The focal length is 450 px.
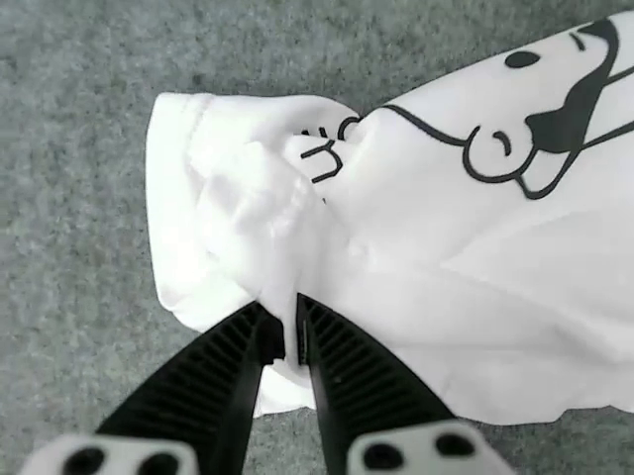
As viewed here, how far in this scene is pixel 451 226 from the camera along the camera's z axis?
0.15m

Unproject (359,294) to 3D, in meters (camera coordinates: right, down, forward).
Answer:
(0.019, 0.022, 0.157)

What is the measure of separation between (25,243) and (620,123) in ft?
0.70

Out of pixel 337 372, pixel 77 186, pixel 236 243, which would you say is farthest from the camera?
pixel 77 186

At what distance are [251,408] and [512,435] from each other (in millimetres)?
130

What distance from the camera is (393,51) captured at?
0.16 meters

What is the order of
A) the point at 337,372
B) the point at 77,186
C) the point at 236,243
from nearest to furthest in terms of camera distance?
1. the point at 337,372
2. the point at 236,243
3. the point at 77,186

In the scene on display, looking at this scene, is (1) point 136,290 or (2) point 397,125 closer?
(2) point 397,125

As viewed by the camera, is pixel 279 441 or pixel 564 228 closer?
pixel 564 228

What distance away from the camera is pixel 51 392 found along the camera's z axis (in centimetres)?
18.5

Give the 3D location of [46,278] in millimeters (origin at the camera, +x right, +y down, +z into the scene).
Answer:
(-101, 18, 176)

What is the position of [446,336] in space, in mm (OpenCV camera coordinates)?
(50, 37, 159)

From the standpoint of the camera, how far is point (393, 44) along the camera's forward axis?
159 millimetres

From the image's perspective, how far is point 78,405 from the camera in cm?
18.6

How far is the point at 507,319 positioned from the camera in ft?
0.52

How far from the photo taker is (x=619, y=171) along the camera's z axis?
0.480ft

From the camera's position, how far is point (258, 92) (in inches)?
6.40

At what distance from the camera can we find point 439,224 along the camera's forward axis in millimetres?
153

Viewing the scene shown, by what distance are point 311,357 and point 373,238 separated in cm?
5.7

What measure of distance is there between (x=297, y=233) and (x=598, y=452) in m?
0.16

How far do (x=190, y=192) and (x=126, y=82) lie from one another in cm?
4.9

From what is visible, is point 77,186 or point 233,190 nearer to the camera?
point 233,190

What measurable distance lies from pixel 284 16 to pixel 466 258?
10.5cm
